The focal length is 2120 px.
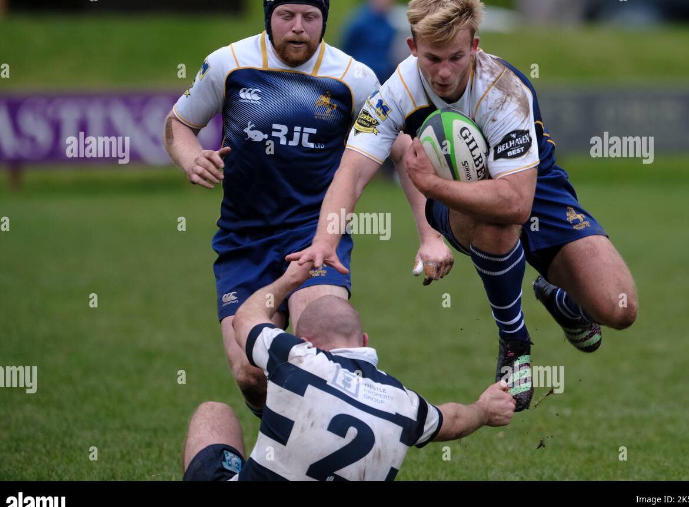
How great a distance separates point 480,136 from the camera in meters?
10.5

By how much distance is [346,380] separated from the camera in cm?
826

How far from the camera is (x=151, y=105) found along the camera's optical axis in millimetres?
34176

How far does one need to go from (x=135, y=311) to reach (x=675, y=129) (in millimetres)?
19477

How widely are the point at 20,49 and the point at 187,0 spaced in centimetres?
760

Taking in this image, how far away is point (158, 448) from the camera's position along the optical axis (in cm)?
1201

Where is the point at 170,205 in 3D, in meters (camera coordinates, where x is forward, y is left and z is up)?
(33.49, 2.75, 0.76)

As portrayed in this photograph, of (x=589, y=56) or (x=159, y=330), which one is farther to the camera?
(x=589, y=56)

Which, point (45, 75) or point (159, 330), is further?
point (45, 75)

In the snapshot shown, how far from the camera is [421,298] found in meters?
21.5

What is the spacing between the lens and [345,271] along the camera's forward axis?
10.1 m

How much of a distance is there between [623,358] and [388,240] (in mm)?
11542

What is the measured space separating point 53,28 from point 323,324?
43.7 m

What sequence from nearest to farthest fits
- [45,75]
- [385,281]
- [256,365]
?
[256,365]
[385,281]
[45,75]

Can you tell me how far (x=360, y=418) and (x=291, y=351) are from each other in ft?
1.34

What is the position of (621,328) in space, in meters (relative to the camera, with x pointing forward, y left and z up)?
(12.20, -1.59, -0.43)

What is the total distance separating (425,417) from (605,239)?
4194 mm

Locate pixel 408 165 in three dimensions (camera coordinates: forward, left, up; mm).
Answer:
(10521, -318, 435)

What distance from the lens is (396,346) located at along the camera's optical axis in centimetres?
1711

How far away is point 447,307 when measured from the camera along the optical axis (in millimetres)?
20338

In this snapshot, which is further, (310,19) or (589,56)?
(589,56)

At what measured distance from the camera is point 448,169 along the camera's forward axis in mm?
10543

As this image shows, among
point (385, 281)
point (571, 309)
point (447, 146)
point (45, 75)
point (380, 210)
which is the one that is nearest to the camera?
point (447, 146)
